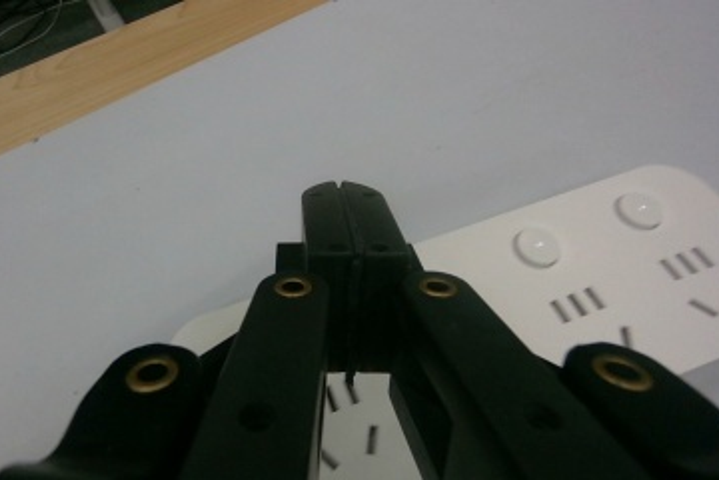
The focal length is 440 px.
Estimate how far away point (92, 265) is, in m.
0.193
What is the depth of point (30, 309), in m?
0.183
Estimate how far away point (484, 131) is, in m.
0.227
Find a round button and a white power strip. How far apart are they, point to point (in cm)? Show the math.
Round button: pixel (536, 245), depth ~ 14.9 cm
White power strip: pixel (598, 265), depth ~ 14.6 cm
Gap across the image ~ 2.1 cm
Depth gap = 14.9 - 14.6 = 0.3 cm
Distance = sqrt(gap across the image**2 + depth gap**2) = sqrt(2.1**2 + 0.3**2) = 2.1 cm
